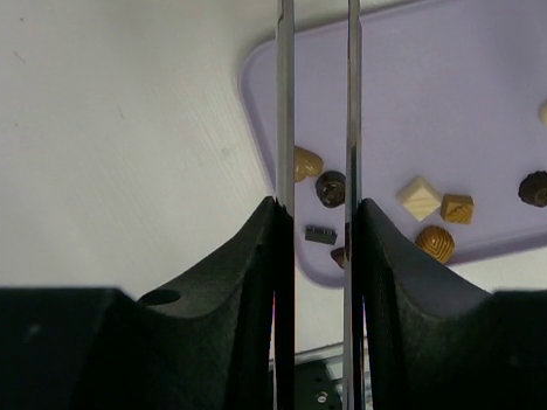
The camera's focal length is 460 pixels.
(1) Does a leftward nudge carry the lilac tray at column 462, row 67 away from the centre or toward the centre of the image?
(A) toward the centre
(B) away from the centre
Solution: (A) toward the centre
(2) To turn away from the lilac tray at column 462, row 67, should the wrist camera pan left or right?
(A) left
(B) right
Solution: (A) left
